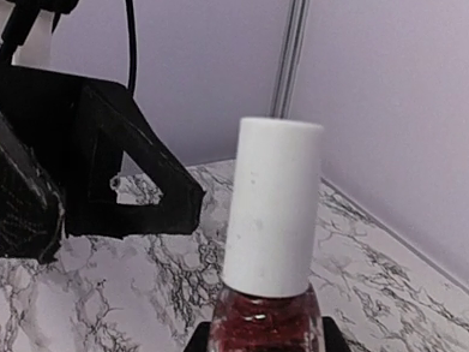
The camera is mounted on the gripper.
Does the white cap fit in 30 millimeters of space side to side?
Yep.

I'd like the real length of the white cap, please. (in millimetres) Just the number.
30

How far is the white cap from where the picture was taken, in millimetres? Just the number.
68

